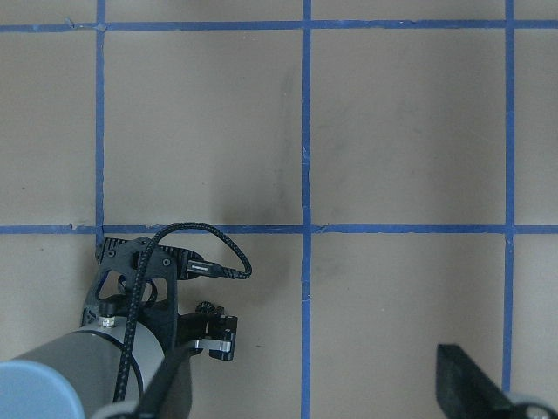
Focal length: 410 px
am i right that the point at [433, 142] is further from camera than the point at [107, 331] Yes.
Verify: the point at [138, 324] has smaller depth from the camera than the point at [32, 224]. Yes.
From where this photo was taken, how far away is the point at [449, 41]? 473mm.
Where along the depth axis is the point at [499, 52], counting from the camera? 473mm.
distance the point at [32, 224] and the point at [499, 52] 588mm.
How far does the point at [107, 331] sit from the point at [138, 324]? 22mm.
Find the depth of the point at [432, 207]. 478mm.
